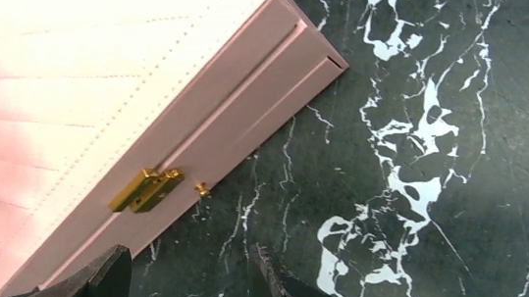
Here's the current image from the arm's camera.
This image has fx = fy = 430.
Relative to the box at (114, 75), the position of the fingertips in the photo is lower.
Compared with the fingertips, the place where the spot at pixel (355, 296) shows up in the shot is lower.
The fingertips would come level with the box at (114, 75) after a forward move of 92 millimetres.
